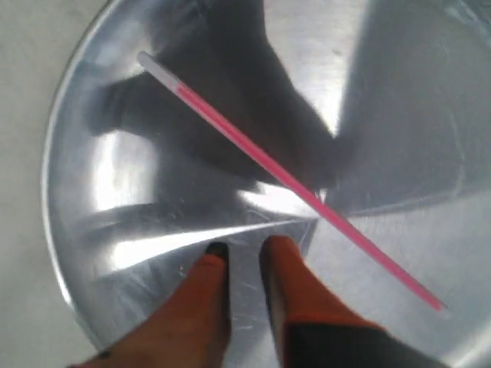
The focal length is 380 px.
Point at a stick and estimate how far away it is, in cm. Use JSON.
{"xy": [284, 173], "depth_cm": 18.0}
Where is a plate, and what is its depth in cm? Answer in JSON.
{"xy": [85, 185], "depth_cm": 18.5}
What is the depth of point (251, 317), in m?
0.202
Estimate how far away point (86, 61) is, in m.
0.164
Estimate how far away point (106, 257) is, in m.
0.192
